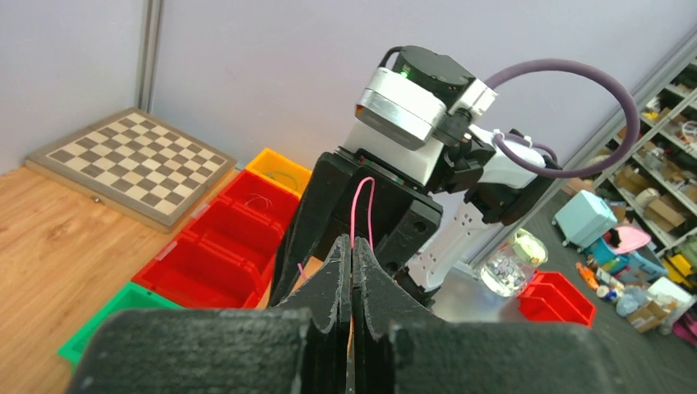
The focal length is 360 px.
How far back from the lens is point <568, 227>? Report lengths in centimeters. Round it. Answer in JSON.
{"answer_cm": 360}
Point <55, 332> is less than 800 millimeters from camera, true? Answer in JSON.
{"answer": true}
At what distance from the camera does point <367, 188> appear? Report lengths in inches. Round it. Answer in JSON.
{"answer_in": 9}
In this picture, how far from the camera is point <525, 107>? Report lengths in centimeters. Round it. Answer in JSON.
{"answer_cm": 80}
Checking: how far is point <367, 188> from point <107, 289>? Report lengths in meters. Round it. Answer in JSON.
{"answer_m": 0.55}
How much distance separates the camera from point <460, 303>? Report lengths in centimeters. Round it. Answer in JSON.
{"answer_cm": 92}
